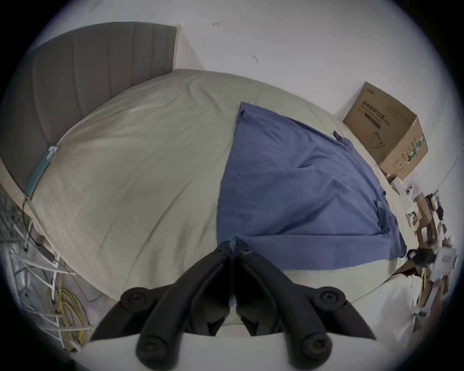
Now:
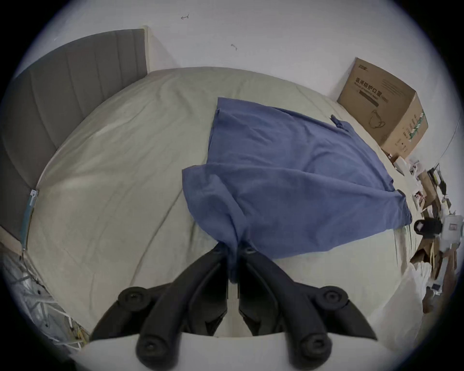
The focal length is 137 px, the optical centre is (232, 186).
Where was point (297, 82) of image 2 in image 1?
[308, 100]
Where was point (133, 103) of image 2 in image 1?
[165, 93]
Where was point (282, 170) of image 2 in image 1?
[287, 160]
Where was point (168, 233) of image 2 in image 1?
[199, 185]
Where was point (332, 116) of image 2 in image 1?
[334, 131]
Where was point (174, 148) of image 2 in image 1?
[206, 132]
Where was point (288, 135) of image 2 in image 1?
[294, 139]
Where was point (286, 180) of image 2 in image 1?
[289, 167]
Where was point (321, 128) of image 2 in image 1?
[322, 139]
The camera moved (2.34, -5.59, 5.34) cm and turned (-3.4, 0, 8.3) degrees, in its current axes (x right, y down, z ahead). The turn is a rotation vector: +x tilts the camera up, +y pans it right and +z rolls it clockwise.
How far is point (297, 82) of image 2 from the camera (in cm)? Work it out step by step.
Same point in image 1: (308, 100)
Lens distortion: too large to triangulate
Estimated depth ≈ 75.8 cm
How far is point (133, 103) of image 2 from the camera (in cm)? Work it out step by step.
Same point in image 1: (165, 93)
Lens distortion: too large to triangulate
Estimated depth ≈ 29.5 cm
